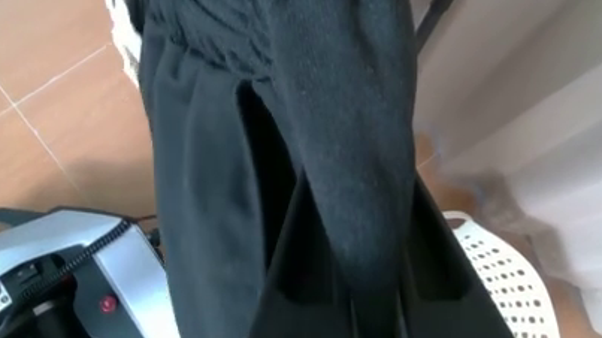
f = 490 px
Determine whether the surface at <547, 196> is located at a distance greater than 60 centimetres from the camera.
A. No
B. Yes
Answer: B.
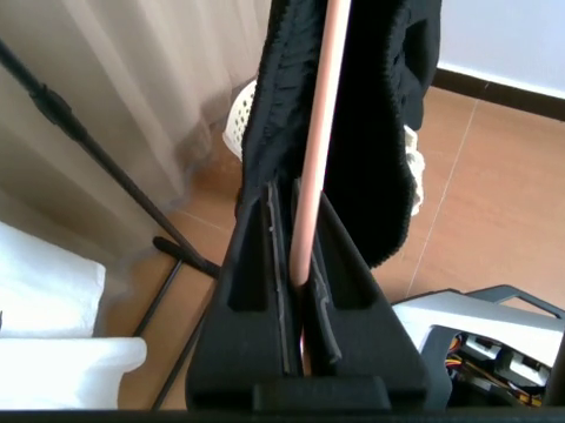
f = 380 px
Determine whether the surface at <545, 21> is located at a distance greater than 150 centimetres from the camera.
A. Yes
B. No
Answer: B.
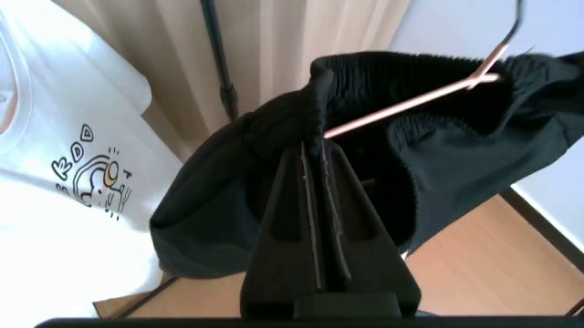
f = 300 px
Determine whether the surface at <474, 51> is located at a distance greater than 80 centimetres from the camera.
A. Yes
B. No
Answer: A.
